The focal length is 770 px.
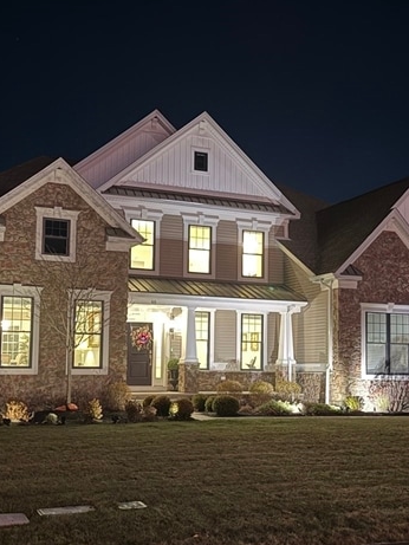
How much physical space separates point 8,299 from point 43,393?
2.82m

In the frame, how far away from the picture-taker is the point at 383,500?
1022 centimetres

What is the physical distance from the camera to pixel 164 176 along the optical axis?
87.0 ft

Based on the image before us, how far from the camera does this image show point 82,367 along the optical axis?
73.0ft

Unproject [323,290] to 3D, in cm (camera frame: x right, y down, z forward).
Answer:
(405, 61, 2617)

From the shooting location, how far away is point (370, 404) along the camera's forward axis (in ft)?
82.9

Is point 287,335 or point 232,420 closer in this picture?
point 232,420

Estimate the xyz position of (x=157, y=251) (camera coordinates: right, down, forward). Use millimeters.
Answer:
(-1575, -712, 26130)

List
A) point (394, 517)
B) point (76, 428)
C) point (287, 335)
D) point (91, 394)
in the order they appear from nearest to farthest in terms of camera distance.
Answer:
point (394, 517) → point (76, 428) → point (91, 394) → point (287, 335)

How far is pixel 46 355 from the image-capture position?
2184 cm

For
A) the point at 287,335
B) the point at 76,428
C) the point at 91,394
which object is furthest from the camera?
the point at 287,335

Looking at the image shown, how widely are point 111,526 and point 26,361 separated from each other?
1386cm

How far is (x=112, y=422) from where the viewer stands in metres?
19.6

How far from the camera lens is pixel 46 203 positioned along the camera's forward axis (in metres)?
22.6

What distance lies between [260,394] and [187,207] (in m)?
7.06

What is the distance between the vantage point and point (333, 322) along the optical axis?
2548cm

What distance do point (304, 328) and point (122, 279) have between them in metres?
7.49

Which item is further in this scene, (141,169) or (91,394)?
(141,169)

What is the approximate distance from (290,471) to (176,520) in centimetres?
391

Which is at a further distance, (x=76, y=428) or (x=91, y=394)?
(x=91, y=394)

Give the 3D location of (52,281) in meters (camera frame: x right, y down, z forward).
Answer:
(-4.37, 0.28, 22.29)

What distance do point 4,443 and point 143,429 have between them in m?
3.50

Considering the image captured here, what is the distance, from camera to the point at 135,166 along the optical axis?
2601 cm
